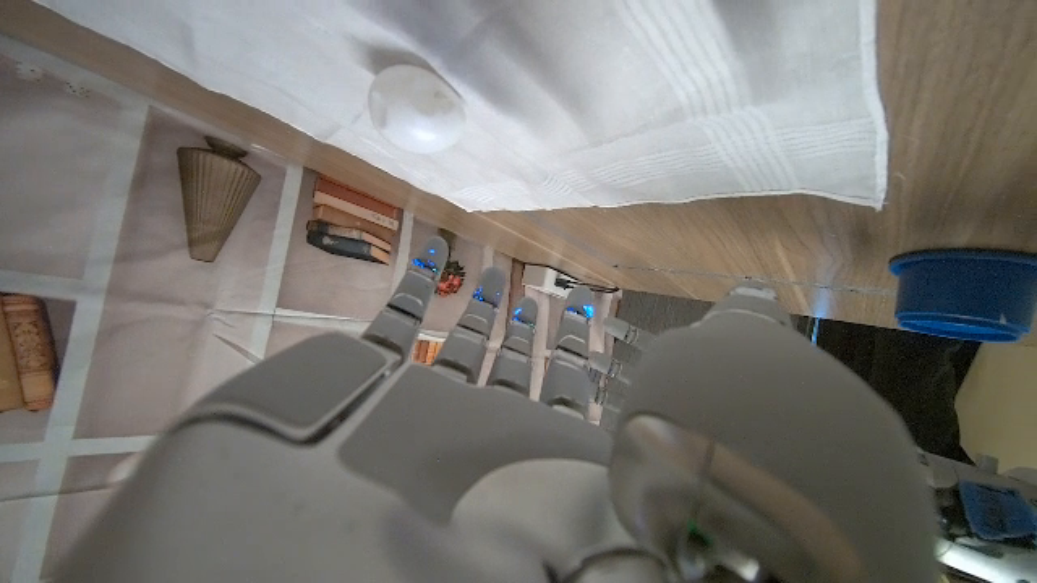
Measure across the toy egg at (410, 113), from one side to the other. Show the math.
Real span ≈ 4.4 cm
Opposite edges: (386, 138), (443, 81)
Apparent span = √((443 - 386)² + (138 - 81)²) = 81 px
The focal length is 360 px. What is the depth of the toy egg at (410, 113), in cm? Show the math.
Distance = focal length × real span / apparent span = 360 × 4.4 / 81 = 19.6 cm
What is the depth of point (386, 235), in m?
0.566
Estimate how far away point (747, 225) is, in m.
0.300
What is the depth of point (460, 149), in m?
0.303
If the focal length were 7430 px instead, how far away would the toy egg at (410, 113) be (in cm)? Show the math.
Distance = focal length × real span / apparent span = 7430 × 4.4 / 81 = 403.6 cm
